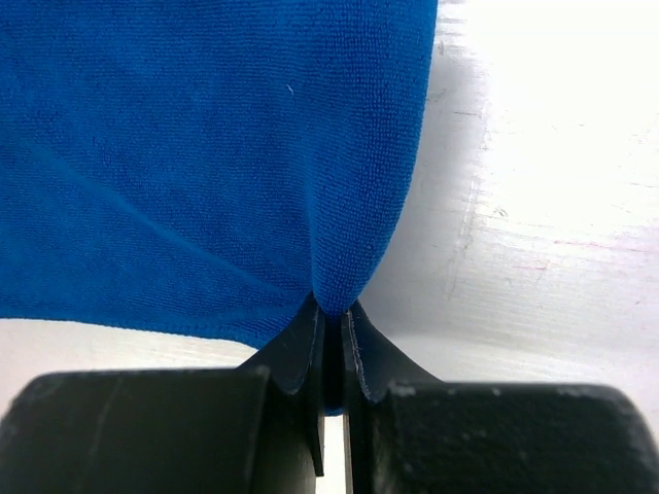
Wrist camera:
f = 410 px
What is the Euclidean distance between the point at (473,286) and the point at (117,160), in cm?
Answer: Around 14.2 cm, point to point.
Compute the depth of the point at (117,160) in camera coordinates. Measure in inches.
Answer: It's 5.9 in away.
